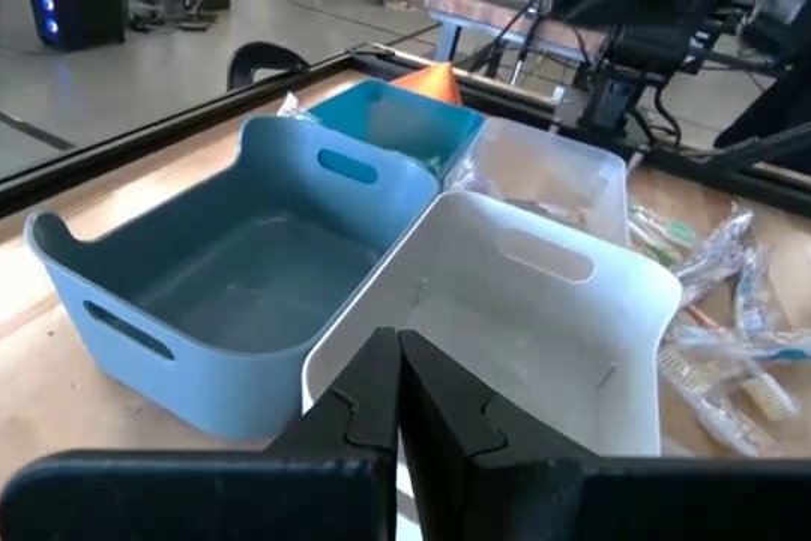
Looking at this image, if the gripper moves 30 centimeters forward, will the fingertips travel beyond the blue bin at pixel x=205, y=292?
yes
Compared to the white bin at pixel x=542, y=302, does the blue bin at pixel x=205, y=292 lie to the left or the right in this wrist-camera image?
left
Would a 50 centimeters forward shift leave the gripper's fingertips beyond the white bin at pixel x=542, y=302?
yes
